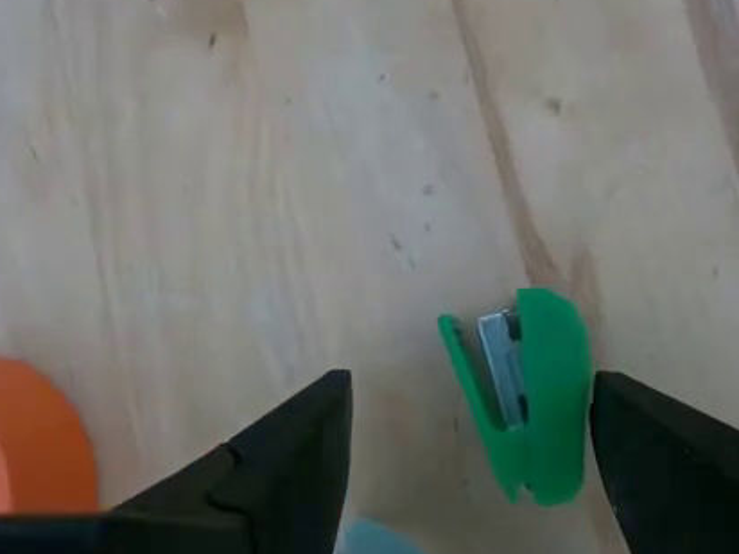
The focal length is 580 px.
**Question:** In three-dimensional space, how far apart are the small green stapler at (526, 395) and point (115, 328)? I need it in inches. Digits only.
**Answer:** 3.6

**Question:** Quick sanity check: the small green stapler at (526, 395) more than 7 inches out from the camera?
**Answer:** No.

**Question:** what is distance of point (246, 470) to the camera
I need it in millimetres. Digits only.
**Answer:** 69

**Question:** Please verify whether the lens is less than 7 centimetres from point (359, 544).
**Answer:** No.

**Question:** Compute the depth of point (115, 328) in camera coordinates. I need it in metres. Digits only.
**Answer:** 0.134

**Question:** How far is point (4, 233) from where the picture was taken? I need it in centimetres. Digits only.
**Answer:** 14.1

